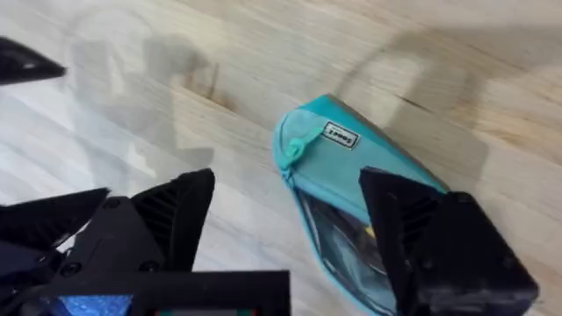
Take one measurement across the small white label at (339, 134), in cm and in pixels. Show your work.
Actual size ≈ 3.1 cm
Opposite edges: (325, 127), (356, 142)
Apparent size = √((356 - 325)² + (142 - 127)²) = 34 px
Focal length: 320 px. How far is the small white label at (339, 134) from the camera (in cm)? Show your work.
Distance from the camera = focal length · actual size / apparent size = 320 · 3.1 / 34 = 29.2 cm
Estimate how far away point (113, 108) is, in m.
0.441
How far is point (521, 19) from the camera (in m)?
0.273
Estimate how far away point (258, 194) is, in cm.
39.5
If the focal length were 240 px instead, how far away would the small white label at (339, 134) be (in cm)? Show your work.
Distance from the camera = focal length · actual size / apparent size = 240 · 3.1 / 34 = 21.9 cm
